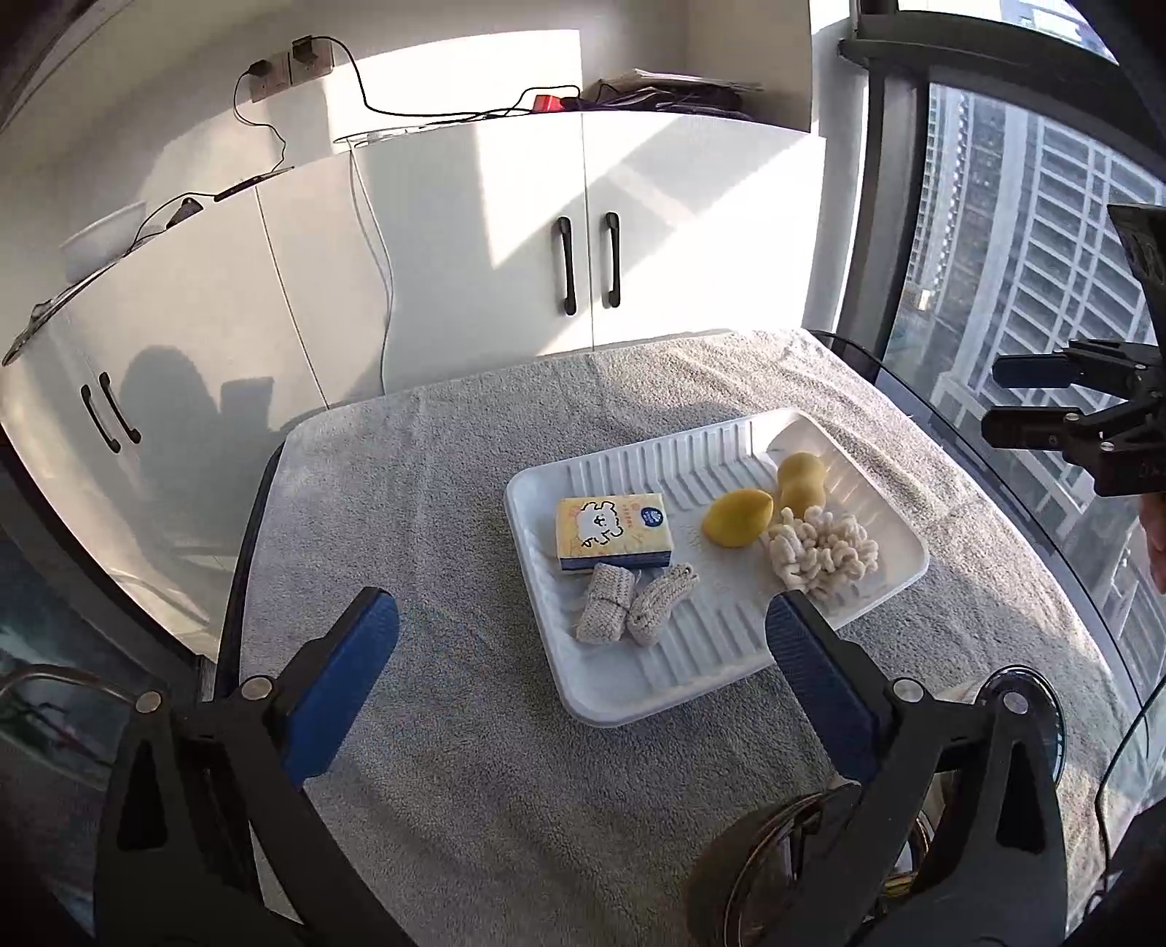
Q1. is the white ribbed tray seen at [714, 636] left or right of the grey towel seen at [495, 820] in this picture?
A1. right

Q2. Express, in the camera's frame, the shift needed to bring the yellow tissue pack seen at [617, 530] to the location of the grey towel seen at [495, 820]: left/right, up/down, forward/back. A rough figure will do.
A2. left 3 inches, then down 6 inches, then back 4 inches

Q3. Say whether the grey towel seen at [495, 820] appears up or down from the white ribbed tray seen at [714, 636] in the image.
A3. down

